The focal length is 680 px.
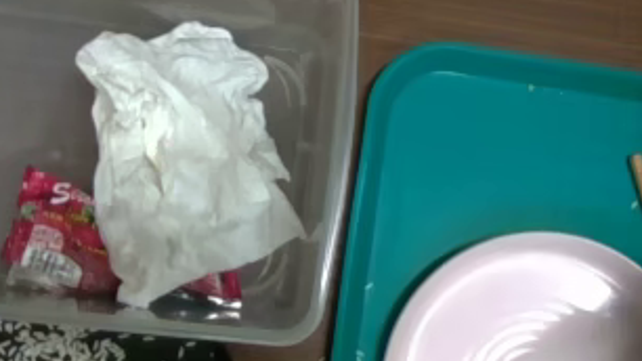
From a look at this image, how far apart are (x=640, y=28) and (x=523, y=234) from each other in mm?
161

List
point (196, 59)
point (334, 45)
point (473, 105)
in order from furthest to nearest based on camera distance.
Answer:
point (473, 105)
point (196, 59)
point (334, 45)

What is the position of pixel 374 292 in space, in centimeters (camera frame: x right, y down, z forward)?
(3.3, 6.9, 41.4)

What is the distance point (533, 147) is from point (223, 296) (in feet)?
0.702

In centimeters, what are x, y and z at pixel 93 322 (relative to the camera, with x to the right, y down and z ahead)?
(-11.3, 7.1, 33.7)

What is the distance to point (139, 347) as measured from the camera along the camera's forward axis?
40.3 cm

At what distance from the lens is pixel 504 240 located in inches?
16.39

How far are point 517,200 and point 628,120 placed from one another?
9.1 cm

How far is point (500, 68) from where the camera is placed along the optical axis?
1.423 ft

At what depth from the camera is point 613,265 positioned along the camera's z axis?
414 mm

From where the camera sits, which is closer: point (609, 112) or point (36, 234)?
point (36, 234)

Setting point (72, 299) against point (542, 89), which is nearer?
point (72, 299)

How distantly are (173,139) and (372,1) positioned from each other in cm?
16.1

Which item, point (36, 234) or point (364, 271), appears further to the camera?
point (364, 271)

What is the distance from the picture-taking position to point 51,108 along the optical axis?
16.62 inches

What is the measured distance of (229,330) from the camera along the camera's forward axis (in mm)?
319

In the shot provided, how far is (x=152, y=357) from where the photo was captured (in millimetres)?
402

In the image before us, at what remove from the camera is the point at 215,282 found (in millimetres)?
393

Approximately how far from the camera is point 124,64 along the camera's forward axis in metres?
0.379

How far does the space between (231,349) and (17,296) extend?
0.123m

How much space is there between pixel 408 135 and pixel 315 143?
60 millimetres

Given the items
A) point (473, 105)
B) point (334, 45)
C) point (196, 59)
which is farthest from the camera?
point (473, 105)

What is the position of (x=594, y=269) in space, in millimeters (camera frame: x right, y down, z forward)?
(171, 56, 416)
